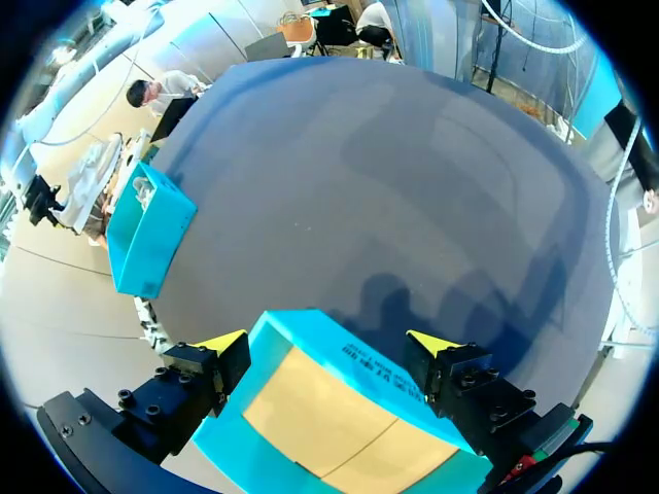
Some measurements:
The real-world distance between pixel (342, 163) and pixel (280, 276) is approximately 238 mm.
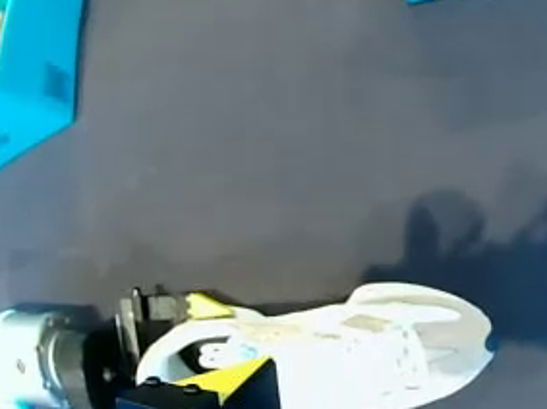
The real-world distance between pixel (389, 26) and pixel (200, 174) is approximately 234 mm.
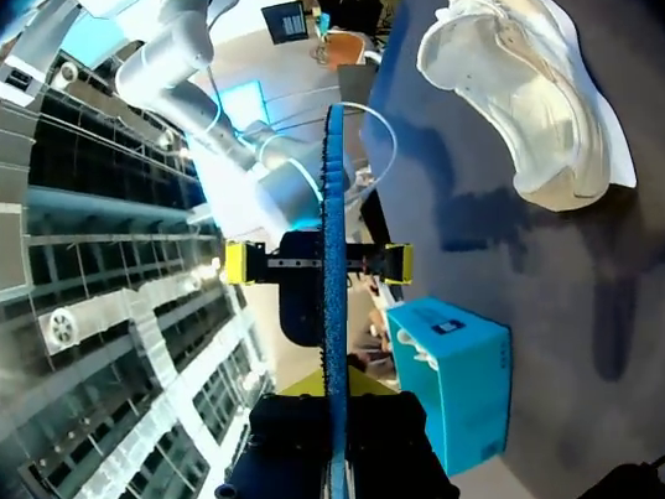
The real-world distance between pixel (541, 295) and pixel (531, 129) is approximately 216 mm.
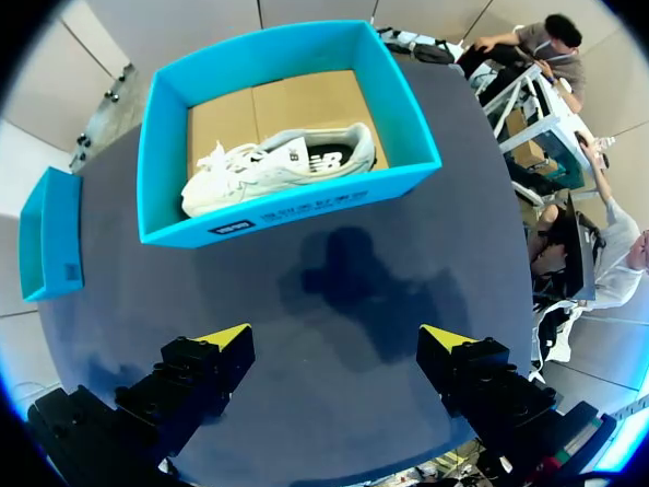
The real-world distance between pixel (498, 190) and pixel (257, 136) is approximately 503 mm.
